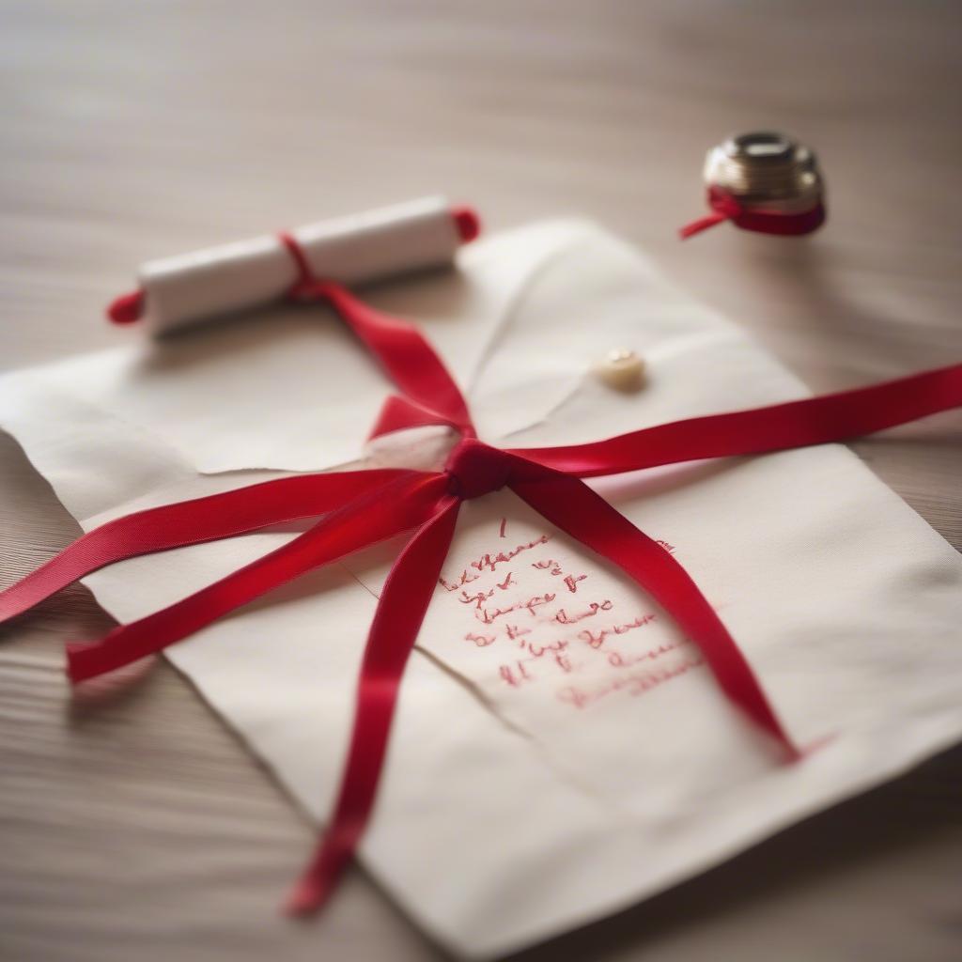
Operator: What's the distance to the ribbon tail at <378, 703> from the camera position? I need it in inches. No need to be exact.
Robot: 11 inches
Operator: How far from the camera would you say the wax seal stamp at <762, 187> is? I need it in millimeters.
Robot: 377 millimeters
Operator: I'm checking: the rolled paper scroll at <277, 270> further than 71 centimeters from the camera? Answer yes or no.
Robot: No
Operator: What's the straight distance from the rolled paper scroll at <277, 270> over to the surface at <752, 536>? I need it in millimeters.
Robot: 120 millimeters
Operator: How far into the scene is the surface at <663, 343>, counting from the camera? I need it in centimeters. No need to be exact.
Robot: 36 centimeters
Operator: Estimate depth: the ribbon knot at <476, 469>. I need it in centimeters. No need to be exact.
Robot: 32 centimeters
